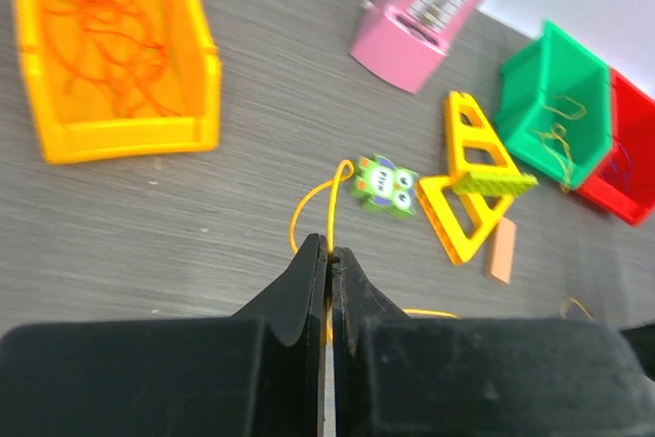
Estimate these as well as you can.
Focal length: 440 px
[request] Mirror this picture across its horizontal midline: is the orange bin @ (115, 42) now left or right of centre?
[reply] Left.
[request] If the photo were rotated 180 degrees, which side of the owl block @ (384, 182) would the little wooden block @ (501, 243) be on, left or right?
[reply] Left.
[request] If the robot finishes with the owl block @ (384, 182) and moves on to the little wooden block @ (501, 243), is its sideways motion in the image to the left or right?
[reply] Right.
